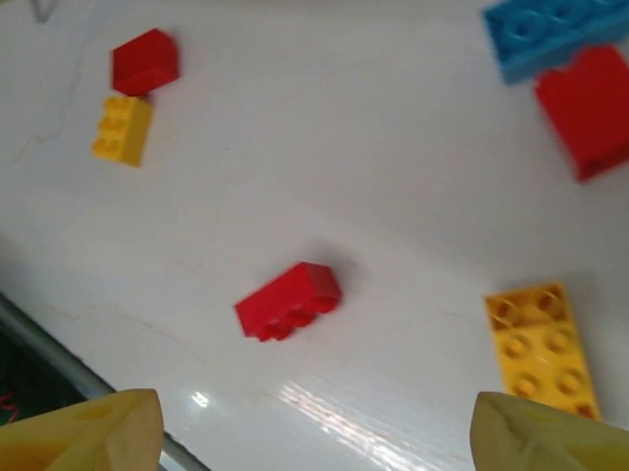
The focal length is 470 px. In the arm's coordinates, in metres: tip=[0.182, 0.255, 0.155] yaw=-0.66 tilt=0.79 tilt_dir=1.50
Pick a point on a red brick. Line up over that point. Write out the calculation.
Red brick: pixel (286, 300)
Spot straight below the gripper: (466, 363)
Gap right in the image ~ -0.079 m
Gap up in the image ~ 0.028 m
Image right, in the arm's axes = (cos(yaw), sin(yaw)) = (cos(-0.66), sin(-0.66)) = (0.790, -0.613)
Image up, in the arm's axes = (-sin(yaw), cos(yaw)) = (0.613, 0.790)
Move = gap right * image right + gap up * image up = -0.079 * (0.790, -0.613) + 0.028 * (0.613, 0.790) = (-0.045, 0.071) m
Target = tip + move = (0.182, 0.255) + (-0.045, 0.071) = (0.137, 0.326) m
Length of the move = sqrt((-0.045)**2 + 0.071**2) = 0.084 m
Lined up before moving (within 0.02 m)? 0.084 >= 0.02, so no
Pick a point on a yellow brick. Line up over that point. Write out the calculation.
Yellow brick: pixel (541, 341)
Spot straight below the gripper: (466, 363)
Gap right in the image ~ 0.033 m
Gap up in the image ~ 0.011 m
Image right, in the arm's axes = (cos(yaw), sin(yaw)) = (cos(-0.66), sin(-0.66)) = (0.790, -0.613)
Image up, in the arm's axes = (-sin(yaw), cos(yaw)) = (0.613, 0.790)
Move = gap right * image right + gap up * image up = 0.033 * (0.790, -0.613) + 0.011 * (0.613, 0.790) = (0.033, -0.012) m
Target = tip + move = (0.182, 0.255) + (0.033, -0.012) = (0.215, 0.243) m
Length of the move = sqrt(0.033**2 + (-0.012)**2) = 0.035 m
Lined up before moving (within 0.02 m)? 0.035 >= 0.02, so no
